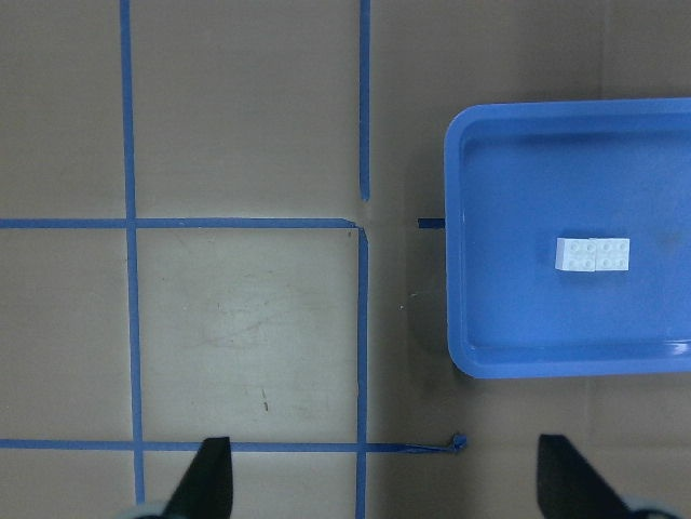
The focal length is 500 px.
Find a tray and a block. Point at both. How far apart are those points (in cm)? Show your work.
Tray: at (538, 173), depth ≈ 50.9 cm
Block: at (577, 253), depth ≈ 49.7 cm
Difference in the image plane ≈ 8.8 cm
Depth difference = 50.9 − 49.7 = 1.2 cm
Straight-line distance = √(difference in the image plane² + depth difference²) = √(8.8² + 1.2²) = 8.9 cm
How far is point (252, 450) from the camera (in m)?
0.539
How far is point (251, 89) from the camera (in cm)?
50.6
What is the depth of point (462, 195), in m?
0.512
